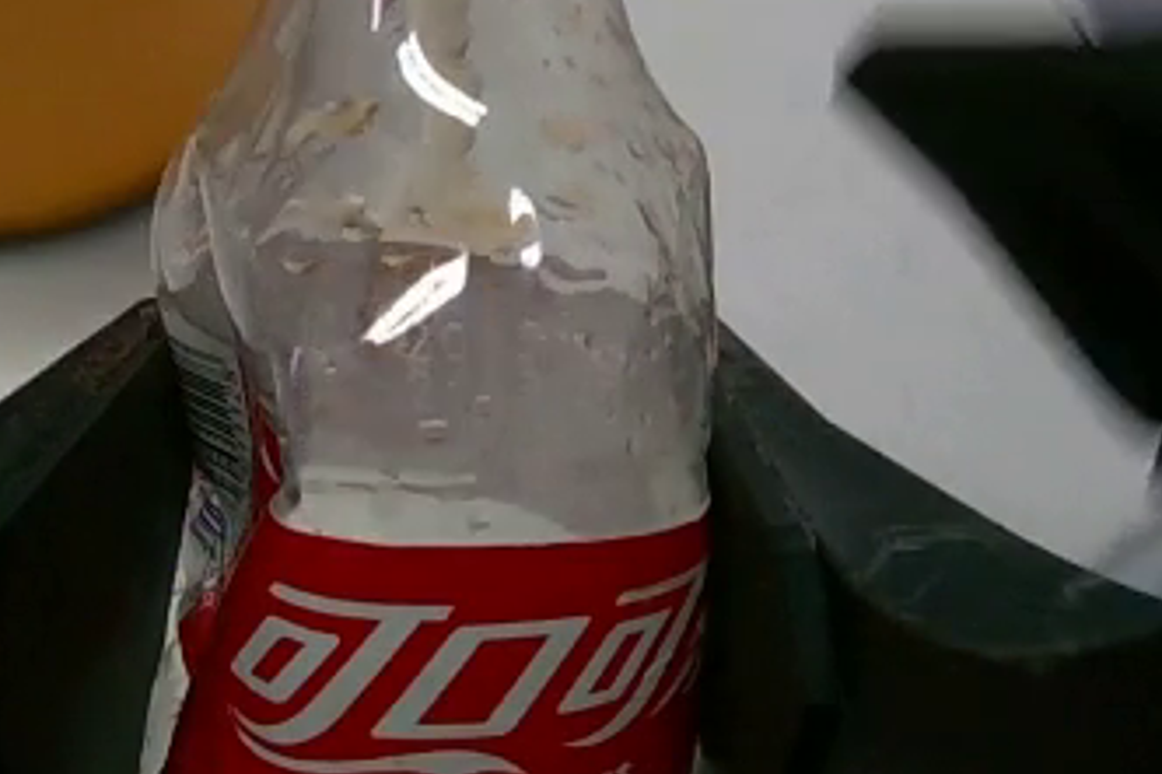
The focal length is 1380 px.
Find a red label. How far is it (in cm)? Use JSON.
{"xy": [428, 730], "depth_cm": 10.3}
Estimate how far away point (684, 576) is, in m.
0.111
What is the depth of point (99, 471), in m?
0.112
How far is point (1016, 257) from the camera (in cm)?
23.4
